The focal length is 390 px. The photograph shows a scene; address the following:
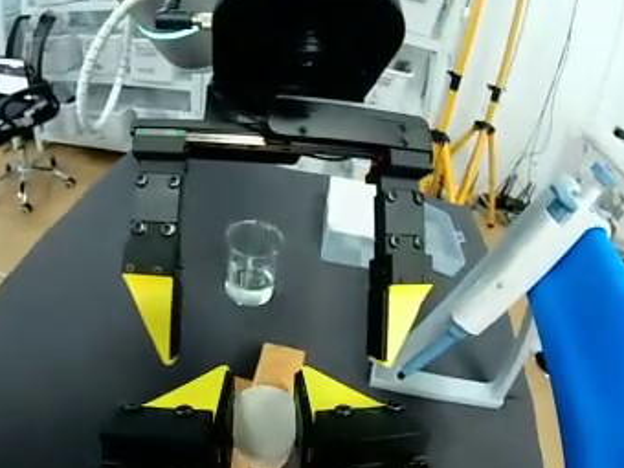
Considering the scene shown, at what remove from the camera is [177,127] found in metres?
0.153

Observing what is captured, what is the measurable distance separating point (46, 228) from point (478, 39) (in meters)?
2.495

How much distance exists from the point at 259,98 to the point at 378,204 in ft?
0.229

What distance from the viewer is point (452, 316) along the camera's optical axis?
263 mm

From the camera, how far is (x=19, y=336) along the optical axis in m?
0.334

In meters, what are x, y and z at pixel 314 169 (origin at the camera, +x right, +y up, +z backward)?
(0.017, 0.332, -1.987)

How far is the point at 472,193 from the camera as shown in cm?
237.9

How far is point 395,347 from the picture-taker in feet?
0.512

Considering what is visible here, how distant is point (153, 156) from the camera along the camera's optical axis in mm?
151

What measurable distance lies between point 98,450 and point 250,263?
0.247 m

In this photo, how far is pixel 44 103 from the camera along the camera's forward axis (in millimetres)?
1472

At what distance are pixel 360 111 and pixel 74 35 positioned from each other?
87.00 inches

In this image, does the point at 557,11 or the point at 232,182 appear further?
the point at 557,11

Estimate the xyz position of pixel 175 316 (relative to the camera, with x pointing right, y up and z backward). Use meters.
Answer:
(-0.053, -0.032, -0.142)

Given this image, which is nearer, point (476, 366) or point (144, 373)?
point (144, 373)

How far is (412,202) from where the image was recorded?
17.2cm

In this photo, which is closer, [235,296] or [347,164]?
[235,296]

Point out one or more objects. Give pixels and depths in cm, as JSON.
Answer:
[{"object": "grey stopper", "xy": [263, 424], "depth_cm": 8.2}]
